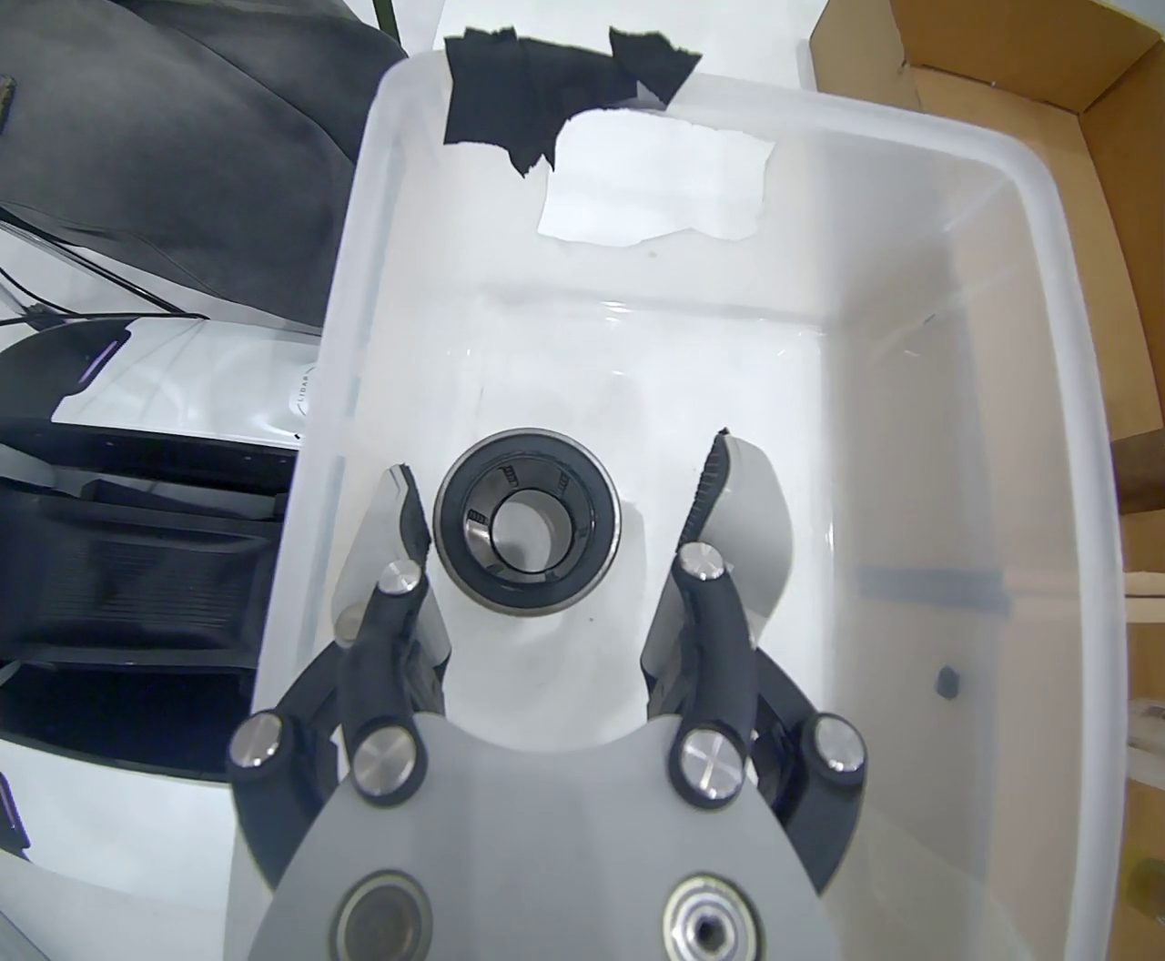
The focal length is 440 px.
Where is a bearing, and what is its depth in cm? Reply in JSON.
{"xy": [594, 520], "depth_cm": 12.2}
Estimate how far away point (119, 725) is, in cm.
39.4
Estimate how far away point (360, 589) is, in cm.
9.1
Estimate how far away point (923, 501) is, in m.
0.147
